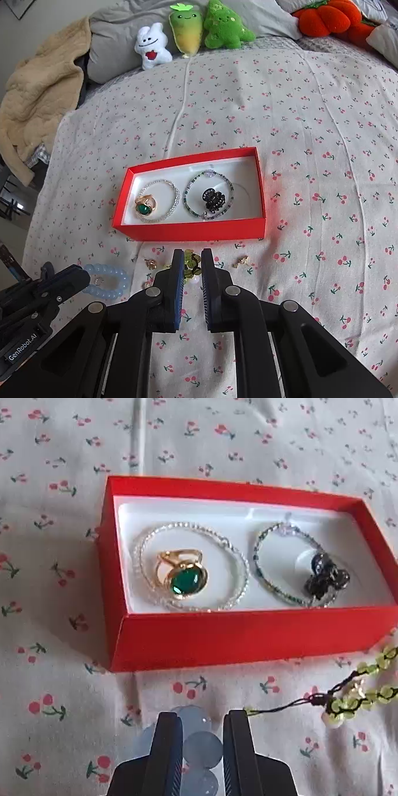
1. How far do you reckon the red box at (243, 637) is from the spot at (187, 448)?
Just about 185 mm.
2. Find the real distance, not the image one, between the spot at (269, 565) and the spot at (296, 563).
About 21 mm, straight-line.
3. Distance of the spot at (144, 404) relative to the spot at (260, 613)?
About 245 mm apart.
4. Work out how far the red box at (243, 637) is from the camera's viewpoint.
221 mm, roughly.
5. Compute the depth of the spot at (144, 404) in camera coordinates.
Looks like 352 mm.
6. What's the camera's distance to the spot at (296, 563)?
264 mm from the camera.
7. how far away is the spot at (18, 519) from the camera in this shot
About 255 mm.
